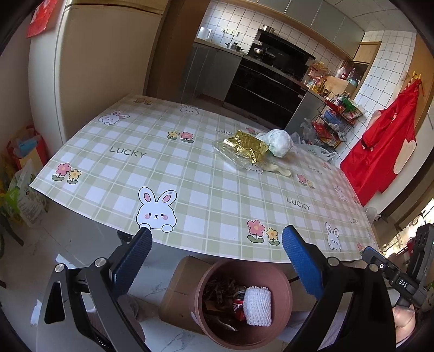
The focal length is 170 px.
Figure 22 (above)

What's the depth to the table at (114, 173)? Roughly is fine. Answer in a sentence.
In camera coordinates, the table at (114, 173) has a depth of 0.30 m.
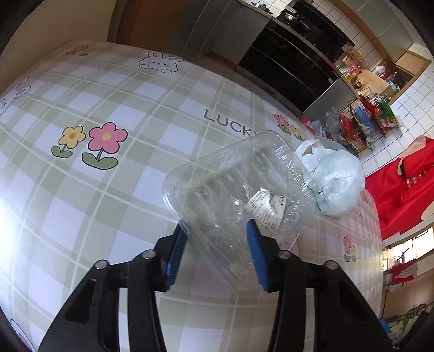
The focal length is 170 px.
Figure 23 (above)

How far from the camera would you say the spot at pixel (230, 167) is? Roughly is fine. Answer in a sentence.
In camera coordinates, the spot at pixel (230, 167) has a depth of 0.17 m.
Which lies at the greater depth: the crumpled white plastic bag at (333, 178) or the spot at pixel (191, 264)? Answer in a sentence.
Of the crumpled white plastic bag at (333, 178) and the spot at pixel (191, 264), the camera is farther from the crumpled white plastic bag at (333, 178).
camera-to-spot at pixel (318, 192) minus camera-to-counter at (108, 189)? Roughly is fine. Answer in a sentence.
The distance from the camera to the spot at pixel (318, 192) exceeds that to the counter at (108, 189) by 0.09 m.
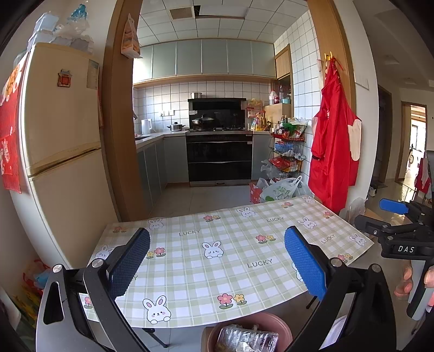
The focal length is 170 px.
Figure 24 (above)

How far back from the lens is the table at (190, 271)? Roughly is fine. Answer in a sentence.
The estimated depth of the table at (190, 271) from the camera is 0.49 m.
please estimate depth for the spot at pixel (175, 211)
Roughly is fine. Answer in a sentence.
Looking through the camera, the spot at pixel (175, 211) is about 1.75 m away.
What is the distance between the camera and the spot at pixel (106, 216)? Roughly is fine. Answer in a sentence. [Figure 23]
The distance from the camera to the spot at pixel (106, 216) is 0.10 m.
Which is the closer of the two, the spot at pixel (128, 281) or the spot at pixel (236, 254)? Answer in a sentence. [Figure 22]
Of the spot at pixel (128, 281) and the spot at pixel (236, 254), the camera is closer to the spot at pixel (128, 281).
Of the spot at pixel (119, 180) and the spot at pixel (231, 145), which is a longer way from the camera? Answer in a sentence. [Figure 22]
Of the spot at pixel (119, 180) and the spot at pixel (231, 145), the more distant from the viewpoint is the spot at pixel (231, 145).
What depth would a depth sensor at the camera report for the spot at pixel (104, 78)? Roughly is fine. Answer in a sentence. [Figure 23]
The camera sees the spot at pixel (104, 78) at a depth of 0.16 m.
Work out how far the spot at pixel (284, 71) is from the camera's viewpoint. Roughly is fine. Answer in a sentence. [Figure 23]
In camera coordinates, the spot at pixel (284, 71) has a depth of 1.36 m.
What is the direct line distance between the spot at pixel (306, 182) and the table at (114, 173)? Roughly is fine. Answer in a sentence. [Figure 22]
distance from the spot at pixel (306, 182) to the table at (114, 173) is roughly 0.58 m
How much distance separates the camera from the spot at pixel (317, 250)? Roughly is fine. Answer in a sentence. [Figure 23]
From the lens, the spot at pixel (317, 250) is about 0.19 m away.
